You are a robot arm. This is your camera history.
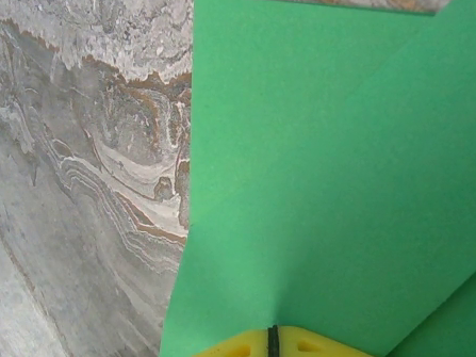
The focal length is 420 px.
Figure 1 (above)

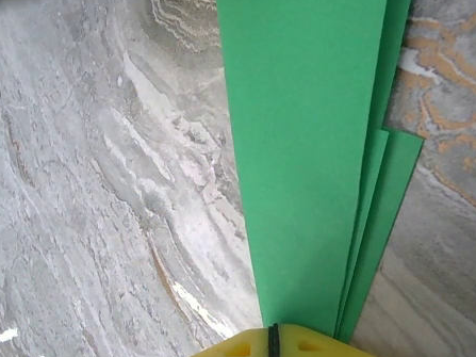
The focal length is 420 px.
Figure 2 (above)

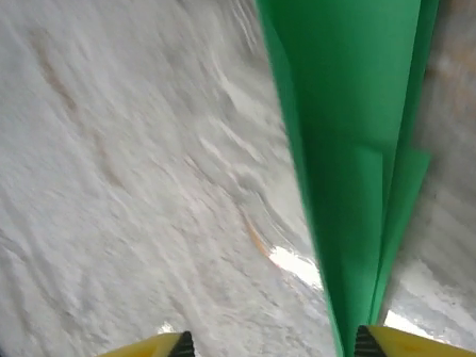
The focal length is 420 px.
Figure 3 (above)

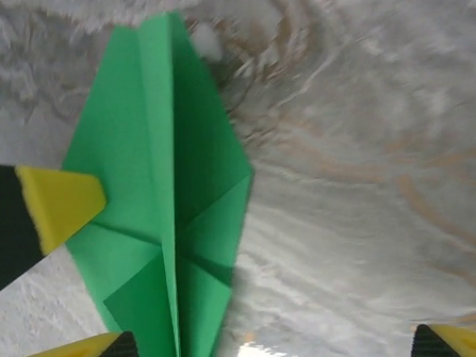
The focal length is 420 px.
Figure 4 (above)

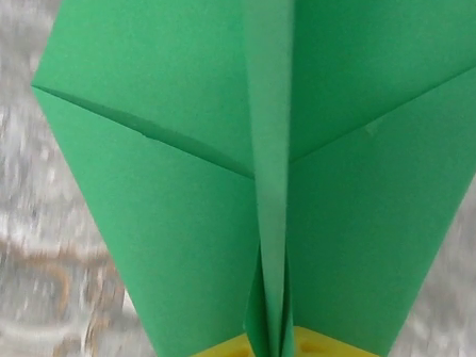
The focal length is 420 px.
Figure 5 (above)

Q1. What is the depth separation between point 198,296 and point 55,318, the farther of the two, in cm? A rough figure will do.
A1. around 2 cm

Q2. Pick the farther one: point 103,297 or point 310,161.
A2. point 103,297

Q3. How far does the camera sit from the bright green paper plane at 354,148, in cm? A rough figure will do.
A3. around 10 cm

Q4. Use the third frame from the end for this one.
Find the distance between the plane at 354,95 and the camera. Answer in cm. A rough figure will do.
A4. around 13 cm

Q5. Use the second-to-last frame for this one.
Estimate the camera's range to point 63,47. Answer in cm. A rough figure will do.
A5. around 24 cm

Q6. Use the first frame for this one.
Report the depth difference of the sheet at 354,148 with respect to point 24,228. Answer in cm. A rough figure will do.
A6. around -14 cm

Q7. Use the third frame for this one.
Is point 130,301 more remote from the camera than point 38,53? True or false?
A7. false

